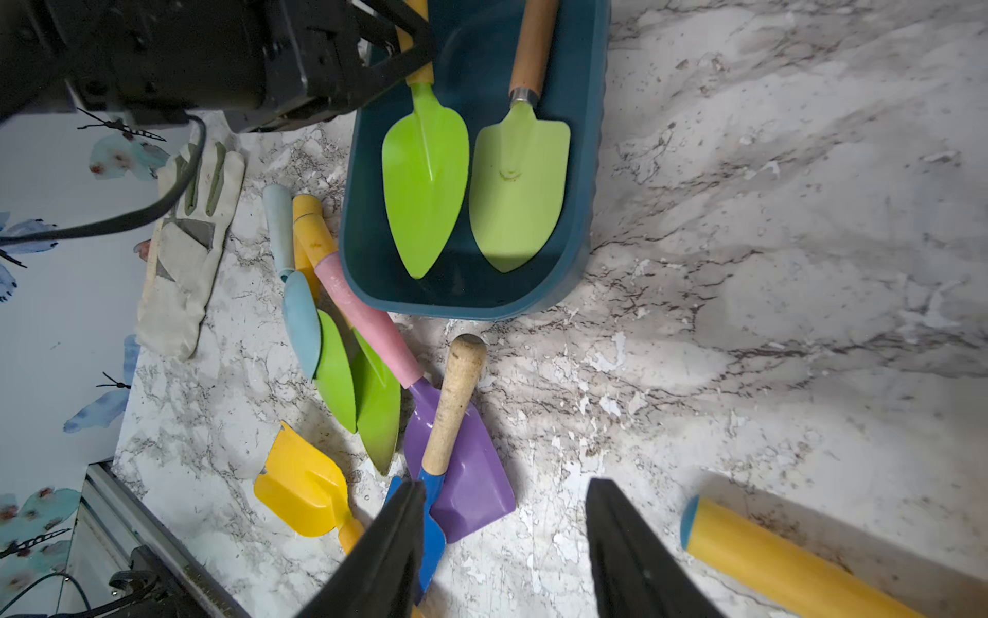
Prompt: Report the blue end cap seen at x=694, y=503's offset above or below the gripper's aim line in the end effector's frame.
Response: 6.4 cm down.

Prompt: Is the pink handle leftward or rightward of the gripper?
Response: Left.

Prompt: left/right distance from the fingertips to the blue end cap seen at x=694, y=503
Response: 9.4 cm to the right.

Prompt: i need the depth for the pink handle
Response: 23.0 cm.

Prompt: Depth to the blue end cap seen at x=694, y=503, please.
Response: 16.5 cm.

